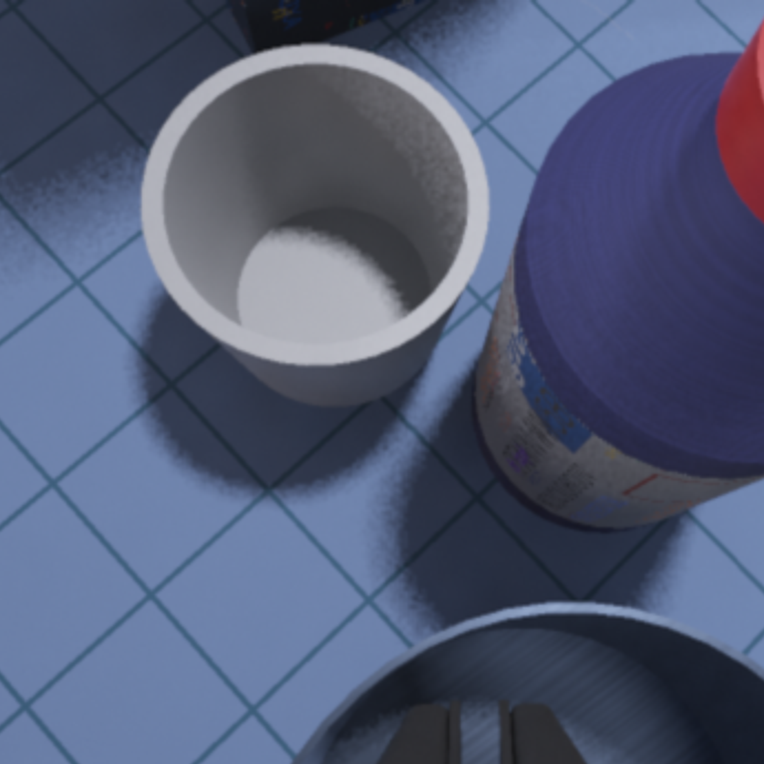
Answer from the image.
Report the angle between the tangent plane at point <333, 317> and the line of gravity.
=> 90°
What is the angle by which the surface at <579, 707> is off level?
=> 0°
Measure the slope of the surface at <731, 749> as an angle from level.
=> 87°
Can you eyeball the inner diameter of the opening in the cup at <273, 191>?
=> 0.059 m
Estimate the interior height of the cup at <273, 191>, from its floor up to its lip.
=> 0.058 m
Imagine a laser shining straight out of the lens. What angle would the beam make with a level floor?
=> 76°
